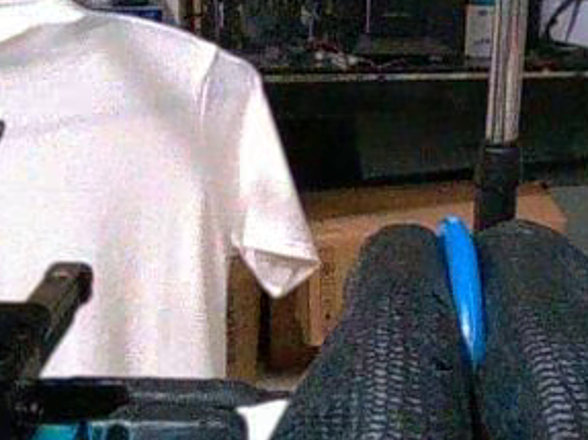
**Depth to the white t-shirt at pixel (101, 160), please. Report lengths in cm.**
That's 71.0 cm.

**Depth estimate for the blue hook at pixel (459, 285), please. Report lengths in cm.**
8.1 cm or so.

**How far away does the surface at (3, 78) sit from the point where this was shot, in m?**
0.663 m or so.

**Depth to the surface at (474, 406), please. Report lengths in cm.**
Estimated at 7.1 cm.

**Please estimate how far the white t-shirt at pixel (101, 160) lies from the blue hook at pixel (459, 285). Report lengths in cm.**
That's roughly 65.6 cm.

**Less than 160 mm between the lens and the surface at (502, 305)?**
Yes

